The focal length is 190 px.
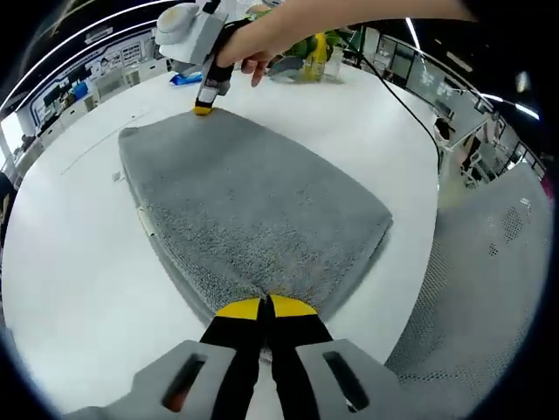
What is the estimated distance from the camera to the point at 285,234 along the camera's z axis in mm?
135

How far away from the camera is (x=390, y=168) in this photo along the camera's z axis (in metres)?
0.234

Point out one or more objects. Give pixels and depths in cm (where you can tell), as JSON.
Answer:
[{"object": "white table", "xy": [70, 262]}, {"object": "black cable", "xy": [402, 101]}, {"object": "grey towel", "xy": [249, 206], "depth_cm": 14.7}]

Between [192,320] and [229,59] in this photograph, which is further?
[229,59]

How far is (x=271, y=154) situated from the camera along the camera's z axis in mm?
189

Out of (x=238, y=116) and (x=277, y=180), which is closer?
(x=277, y=180)

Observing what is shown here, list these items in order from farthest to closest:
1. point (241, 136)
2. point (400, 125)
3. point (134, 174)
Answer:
point (400, 125) → point (241, 136) → point (134, 174)

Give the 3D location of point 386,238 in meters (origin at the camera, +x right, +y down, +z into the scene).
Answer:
(0.116, 0.026, 0.164)

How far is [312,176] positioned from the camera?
17.5cm

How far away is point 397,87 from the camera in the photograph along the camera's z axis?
2.916 ft

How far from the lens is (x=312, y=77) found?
485mm

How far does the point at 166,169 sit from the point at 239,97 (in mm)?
275

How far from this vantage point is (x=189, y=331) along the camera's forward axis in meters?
0.104

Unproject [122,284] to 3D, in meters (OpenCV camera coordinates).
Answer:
(-0.134, 0.064, 0.115)

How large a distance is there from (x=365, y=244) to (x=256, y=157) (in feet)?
0.437

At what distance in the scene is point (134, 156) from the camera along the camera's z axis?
0.178m

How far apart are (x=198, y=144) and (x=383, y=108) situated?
0.543m

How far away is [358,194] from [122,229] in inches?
9.67
